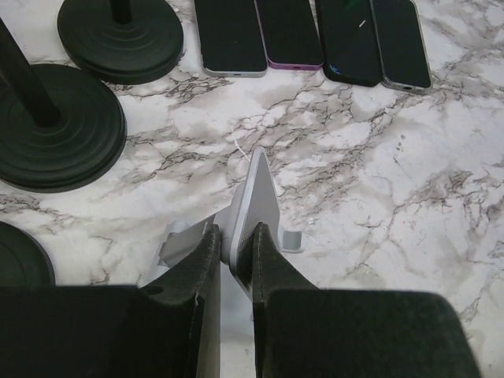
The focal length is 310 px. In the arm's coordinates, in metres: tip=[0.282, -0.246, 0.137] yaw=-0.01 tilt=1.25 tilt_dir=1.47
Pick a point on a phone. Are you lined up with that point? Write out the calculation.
Phone: pixel (287, 23)
Spot straight below the gripper: (240, 232)
Gap right in the image ≈ 0.075 m
Gap up in the image ≈ 0.274 m
Image right, in the arm's axes = (cos(yaw), sin(yaw)) = (cos(-0.01), sin(-0.01)) = (1.000, -0.010)
Image up, in the arm's axes = (-sin(yaw), cos(yaw)) = (0.010, 1.000)
Move = gap right * image right + gap up * image up = 0.075 * (1.000, -0.010) + 0.274 * (0.010, 1.000) = (0.078, 0.273) m
Goal = tip + move = (0.282, -0.246) + (0.078, 0.273) = (0.360, 0.027) m
Distance to move = sqrt(0.078^2 + 0.273^2) = 0.284 m
Lined up (within 0.02 m)? 0.284 >= 0.02, so no
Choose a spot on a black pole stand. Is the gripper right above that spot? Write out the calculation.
Black pole stand: pixel (123, 41)
Spot straight below the gripper: (240, 232)
Gap right in the image ≈ -0.091 m
Gap up in the image ≈ 0.193 m
Image right, in the arm's axes = (cos(yaw), sin(yaw)) = (cos(-0.01), sin(-0.01)) = (1.000, -0.010)
Image up, in the arm's axes = (-sin(yaw), cos(yaw)) = (0.010, 1.000)
Move = gap right * image right + gap up * image up = -0.091 * (1.000, -0.010) + 0.193 * (0.010, 1.000) = (-0.089, 0.194) m
Goal = tip + move = (0.282, -0.246) + (-0.089, 0.194) = (0.193, -0.052) m
Distance to move = sqrt((-0.089)^2 + 0.194^2) = 0.213 m
Lined up (within 0.02 m)? 0.213 >= 0.02, so no
